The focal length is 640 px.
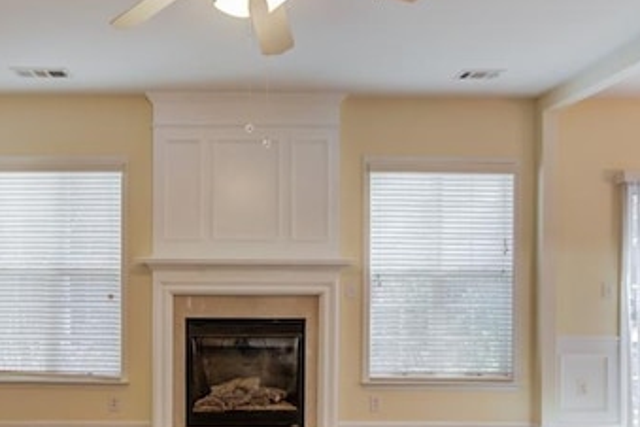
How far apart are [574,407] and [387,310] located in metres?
1.61

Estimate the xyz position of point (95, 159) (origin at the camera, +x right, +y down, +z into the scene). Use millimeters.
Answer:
(-1741, -417, 4788)

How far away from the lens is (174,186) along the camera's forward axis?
484 centimetres

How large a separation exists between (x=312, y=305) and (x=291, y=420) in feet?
2.98

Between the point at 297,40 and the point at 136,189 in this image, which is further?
the point at 136,189

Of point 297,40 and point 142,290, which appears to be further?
point 142,290

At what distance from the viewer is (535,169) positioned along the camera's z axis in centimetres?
528

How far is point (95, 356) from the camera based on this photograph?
4.71 m

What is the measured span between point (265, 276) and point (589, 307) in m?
2.54

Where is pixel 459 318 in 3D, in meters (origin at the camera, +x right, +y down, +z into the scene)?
(1.07, 0.83, 5.13)

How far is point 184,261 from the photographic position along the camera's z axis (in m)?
4.71

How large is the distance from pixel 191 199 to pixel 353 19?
2.03 metres

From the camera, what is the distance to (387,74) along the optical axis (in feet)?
14.8

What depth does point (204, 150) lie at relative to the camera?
4891mm

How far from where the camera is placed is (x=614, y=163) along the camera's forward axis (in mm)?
5357

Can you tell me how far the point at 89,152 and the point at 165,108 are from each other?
0.68 m

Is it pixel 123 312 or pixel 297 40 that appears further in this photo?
pixel 123 312

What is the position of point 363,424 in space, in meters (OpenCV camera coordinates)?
(0.33, 1.64, 4.94)

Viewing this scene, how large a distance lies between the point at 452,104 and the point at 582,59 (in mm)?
1105

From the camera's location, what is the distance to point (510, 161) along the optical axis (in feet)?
17.3

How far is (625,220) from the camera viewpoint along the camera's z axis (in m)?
5.27
